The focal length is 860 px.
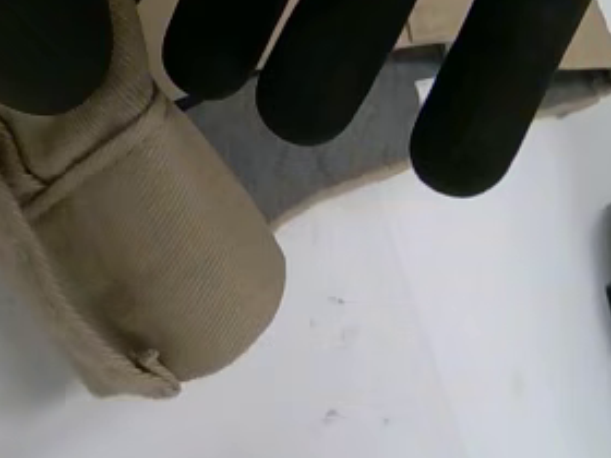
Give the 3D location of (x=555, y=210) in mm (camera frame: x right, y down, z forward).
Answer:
(101, -8, 365)

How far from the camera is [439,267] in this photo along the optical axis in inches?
12.03

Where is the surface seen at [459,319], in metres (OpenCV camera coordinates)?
(0.052, 0.031, 0.309)

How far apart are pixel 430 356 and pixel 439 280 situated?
0.03 metres

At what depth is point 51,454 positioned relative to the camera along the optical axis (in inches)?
7.64

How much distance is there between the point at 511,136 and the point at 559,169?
25.5 cm

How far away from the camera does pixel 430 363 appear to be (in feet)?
0.96

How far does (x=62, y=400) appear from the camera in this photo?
0.20m

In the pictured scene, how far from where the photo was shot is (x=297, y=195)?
0.843 feet

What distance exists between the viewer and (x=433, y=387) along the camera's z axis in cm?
29.2

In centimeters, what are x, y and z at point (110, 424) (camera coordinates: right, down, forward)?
(-4.7, 4.7, 20.6)

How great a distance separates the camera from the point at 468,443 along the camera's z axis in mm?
300

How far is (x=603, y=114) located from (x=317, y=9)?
310 millimetres

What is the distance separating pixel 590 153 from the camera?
0.39m

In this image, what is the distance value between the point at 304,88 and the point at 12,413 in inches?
4.20

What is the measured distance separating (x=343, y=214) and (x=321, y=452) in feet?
0.24

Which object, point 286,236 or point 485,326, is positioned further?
point 485,326

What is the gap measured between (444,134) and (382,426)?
0.529ft

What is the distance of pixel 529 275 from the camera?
34.3 cm
